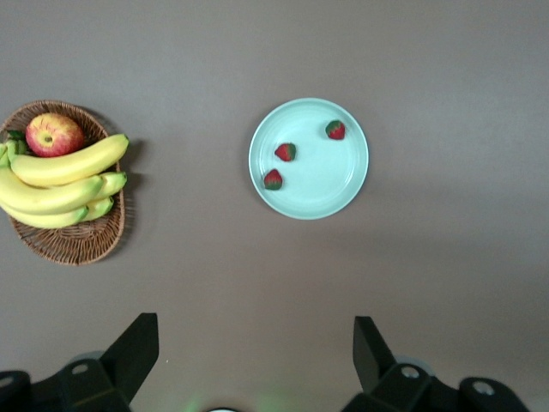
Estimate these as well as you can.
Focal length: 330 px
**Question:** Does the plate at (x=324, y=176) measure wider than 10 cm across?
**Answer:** Yes

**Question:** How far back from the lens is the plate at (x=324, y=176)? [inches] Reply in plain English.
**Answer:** The depth of the plate at (x=324, y=176) is 22.8 in.

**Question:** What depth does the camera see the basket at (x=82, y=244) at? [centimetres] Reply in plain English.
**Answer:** The estimated depth of the basket at (x=82, y=244) from the camera is 60.0 cm.

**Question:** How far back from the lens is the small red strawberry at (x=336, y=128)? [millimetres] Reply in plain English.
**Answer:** The small red strawberry at (x=336, y=128) sits 538 mm from the camera.

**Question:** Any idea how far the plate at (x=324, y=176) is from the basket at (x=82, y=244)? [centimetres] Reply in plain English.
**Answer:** The 3D distance between the plate at (x=324, y=176) and the basket at (x=82, y=244) comes to 45.3 cm.

